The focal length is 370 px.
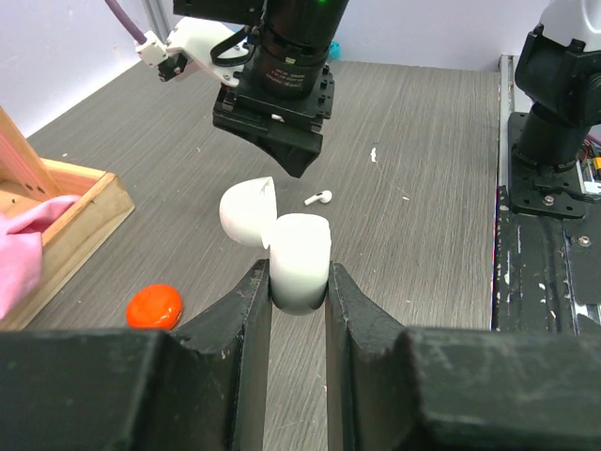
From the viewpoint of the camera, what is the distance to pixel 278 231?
12.2cm

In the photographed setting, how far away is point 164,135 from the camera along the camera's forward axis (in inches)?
22.05

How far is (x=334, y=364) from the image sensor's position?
95 millimetres

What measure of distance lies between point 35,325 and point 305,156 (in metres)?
0.304

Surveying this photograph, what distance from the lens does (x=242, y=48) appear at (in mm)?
304

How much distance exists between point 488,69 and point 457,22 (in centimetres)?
10.5

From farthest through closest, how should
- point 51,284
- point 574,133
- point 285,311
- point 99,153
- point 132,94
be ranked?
point 132,94, point 99,153, point 574,133, point 51,284, point 285,311

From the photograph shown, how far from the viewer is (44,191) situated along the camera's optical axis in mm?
441

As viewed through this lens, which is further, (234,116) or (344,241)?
(344,241)

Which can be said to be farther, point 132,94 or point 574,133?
point 132,94

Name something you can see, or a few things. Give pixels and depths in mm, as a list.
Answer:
- white charging case [300,247]: 117 mm

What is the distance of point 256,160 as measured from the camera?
49.9 cm

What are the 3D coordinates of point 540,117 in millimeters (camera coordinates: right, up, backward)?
(261, 120, -398)

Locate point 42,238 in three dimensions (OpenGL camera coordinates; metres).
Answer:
(-0.248, -0.010, -0.351)

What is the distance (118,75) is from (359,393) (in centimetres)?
84.9

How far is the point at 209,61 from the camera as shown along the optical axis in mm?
296

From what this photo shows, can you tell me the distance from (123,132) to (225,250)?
0.326m

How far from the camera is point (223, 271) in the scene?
0.373 meters
